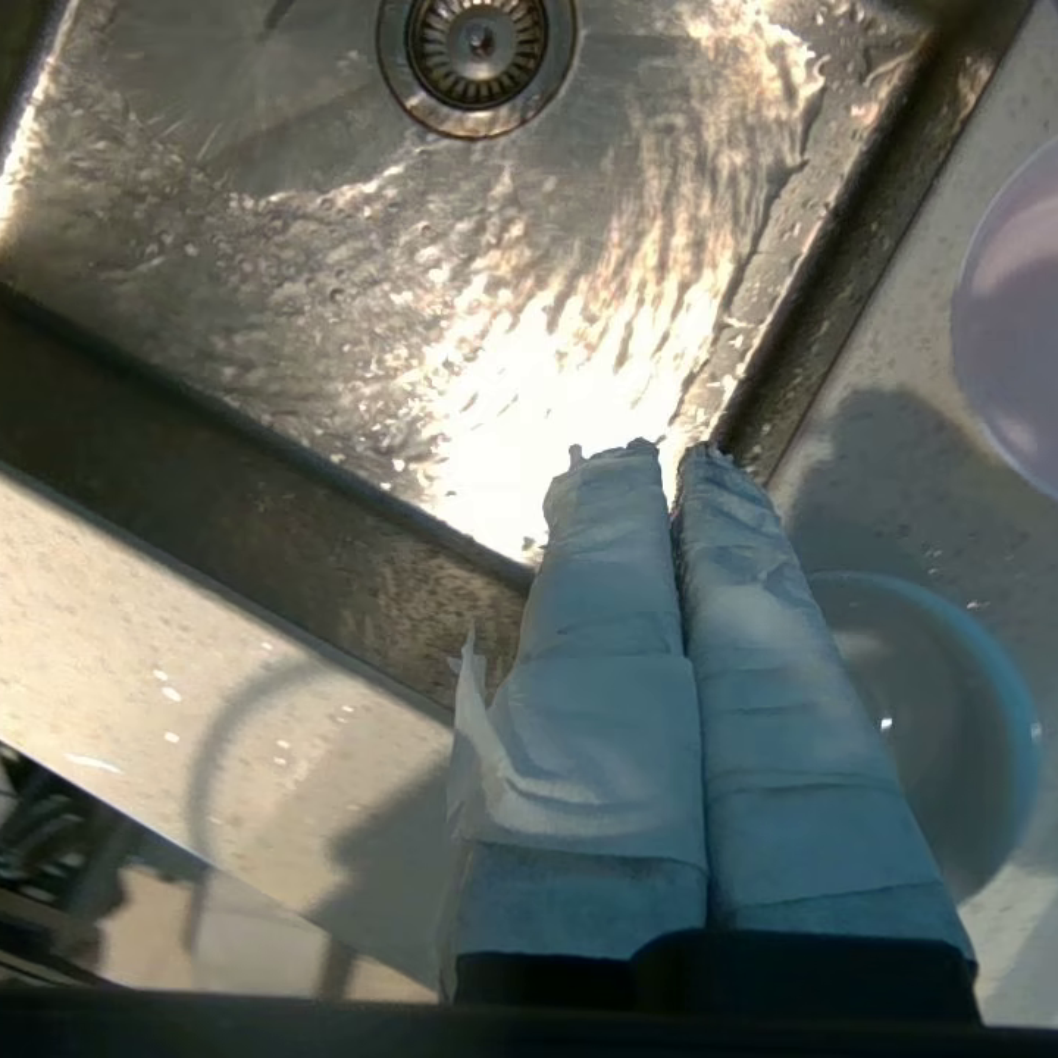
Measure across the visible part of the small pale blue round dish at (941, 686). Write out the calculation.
Actual size: about 9.3 cm
Edges: (890, 576), (1016, 847)
Size in the image = sqrt((1016 - 890)^2 + (847 - 576)^2) = 299 px
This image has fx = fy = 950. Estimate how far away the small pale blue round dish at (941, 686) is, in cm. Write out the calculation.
Depth = focal length * actual size / size in the image = 950 * 9.3 / 299 = 29.5 cm
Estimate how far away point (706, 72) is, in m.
0.547
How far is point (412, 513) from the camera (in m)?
0.580
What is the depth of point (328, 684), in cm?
36.5
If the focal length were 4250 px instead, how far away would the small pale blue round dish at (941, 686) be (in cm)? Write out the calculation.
Depth = focal length * actual size / size in the image = 4250 * 9.3 / 299 = 132.2 cm
